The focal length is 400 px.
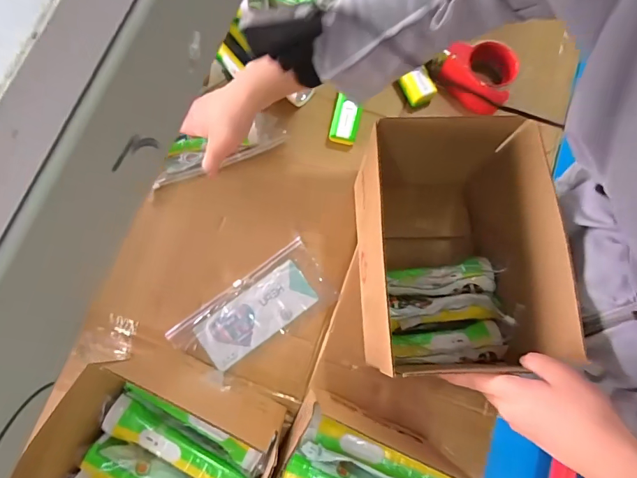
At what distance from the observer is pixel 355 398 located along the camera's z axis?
55.9cm

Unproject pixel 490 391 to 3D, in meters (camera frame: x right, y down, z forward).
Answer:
(0.162, 0.143, 0.376)

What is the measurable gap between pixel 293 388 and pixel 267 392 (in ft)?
0.113

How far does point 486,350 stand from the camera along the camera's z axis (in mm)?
510

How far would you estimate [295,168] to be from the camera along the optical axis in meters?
0.633

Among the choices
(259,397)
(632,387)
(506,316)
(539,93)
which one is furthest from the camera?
(539,93)

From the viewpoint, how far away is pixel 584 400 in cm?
32.2

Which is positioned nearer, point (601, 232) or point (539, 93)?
point (601, 232)

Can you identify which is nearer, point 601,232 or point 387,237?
point 601,232

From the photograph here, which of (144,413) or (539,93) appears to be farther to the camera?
(539,93)

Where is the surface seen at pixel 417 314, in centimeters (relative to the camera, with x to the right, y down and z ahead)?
(12.5, 9.6, 50.5)

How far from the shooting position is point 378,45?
348mm

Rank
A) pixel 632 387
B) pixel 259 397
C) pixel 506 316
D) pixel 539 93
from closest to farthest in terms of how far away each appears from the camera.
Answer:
pixel 632 387, pixel 506 316, pixel 259 397, pixel 539 93

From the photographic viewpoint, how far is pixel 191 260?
1.941 feet

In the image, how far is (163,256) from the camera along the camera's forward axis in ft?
1.891

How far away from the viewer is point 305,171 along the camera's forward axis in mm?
638

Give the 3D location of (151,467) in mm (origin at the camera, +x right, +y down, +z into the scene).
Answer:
(-179, 246, 431)

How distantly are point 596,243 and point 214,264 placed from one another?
1.577 ft

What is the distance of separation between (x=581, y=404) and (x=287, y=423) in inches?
13.95

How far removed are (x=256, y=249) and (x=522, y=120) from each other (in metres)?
0.396

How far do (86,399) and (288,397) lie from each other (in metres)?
0.248

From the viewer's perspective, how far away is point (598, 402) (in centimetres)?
31.9

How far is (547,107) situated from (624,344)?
54.3 cm
